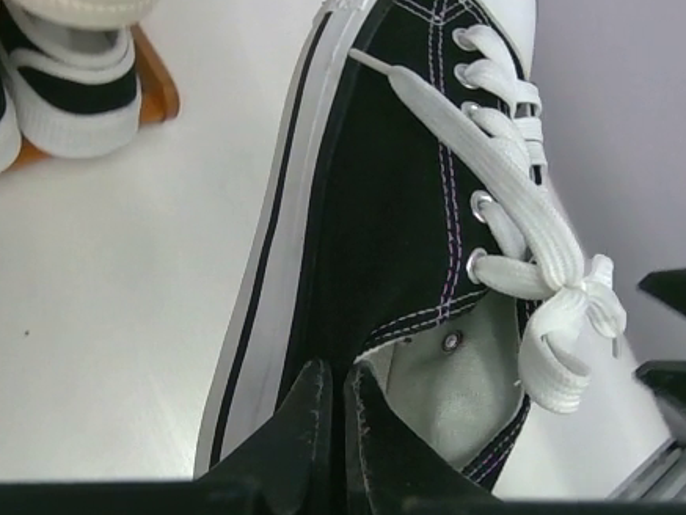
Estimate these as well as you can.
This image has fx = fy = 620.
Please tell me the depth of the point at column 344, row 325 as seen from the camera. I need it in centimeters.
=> roughly 14.4 cm
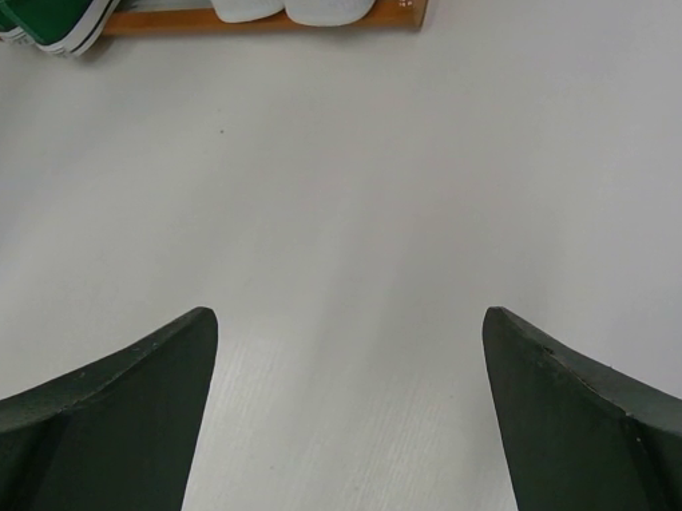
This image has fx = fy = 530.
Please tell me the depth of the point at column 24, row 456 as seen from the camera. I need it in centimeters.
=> roughly 6.3 cm
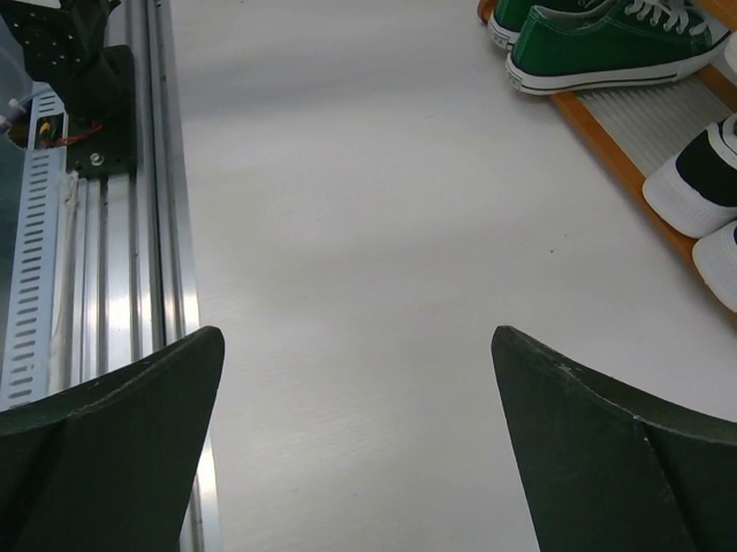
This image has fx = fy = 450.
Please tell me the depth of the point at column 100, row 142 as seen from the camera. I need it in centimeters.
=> roughly 48.1 cm
